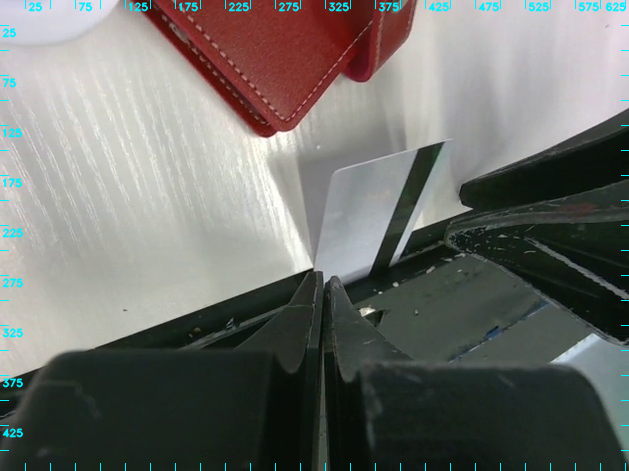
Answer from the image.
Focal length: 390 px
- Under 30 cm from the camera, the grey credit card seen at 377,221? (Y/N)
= Y.
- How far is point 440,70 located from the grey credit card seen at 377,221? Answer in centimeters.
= 7.4
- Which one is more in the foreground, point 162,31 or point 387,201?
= point 162,31
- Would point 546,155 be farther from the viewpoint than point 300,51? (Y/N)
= Y.
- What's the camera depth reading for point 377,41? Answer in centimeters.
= 12.3
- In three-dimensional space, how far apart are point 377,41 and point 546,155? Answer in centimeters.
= 8.7
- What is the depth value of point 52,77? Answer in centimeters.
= 10.8
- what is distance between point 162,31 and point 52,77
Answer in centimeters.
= 3.4
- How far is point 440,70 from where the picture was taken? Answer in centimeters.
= 17.1
